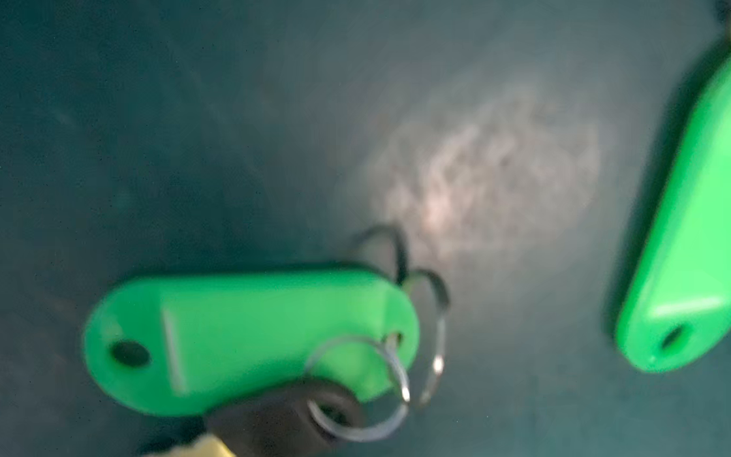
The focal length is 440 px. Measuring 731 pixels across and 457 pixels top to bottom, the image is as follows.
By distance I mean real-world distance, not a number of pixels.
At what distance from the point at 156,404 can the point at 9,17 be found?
0.160ft

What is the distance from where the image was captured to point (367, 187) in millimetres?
58

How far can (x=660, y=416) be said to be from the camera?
3.52 inches

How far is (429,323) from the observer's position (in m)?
0.069

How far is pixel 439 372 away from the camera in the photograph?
7.4 centimetres

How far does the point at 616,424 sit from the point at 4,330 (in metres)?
0.107

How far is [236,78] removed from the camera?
51 mm

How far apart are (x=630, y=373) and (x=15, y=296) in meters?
0.101

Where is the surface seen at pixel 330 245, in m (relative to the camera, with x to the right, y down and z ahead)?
(-0.005, 0.003, 0.060)

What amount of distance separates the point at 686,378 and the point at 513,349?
0.038 m

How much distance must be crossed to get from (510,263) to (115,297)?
0.185 feet

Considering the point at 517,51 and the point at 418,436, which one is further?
the point at 418,436

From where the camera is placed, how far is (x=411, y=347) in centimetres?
6.8

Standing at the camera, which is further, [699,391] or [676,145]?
[699,391]

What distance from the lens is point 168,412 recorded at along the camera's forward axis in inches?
2.47

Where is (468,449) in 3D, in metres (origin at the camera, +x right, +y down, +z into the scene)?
(0.020, 0.040, 0.083)

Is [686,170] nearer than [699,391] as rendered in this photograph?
Yes

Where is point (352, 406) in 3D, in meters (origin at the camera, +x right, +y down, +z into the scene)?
(-0.002, 0.027, 0.067)

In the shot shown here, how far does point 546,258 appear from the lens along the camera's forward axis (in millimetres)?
68

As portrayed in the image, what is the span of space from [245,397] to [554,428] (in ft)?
0.197

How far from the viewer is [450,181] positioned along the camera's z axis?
0.061m
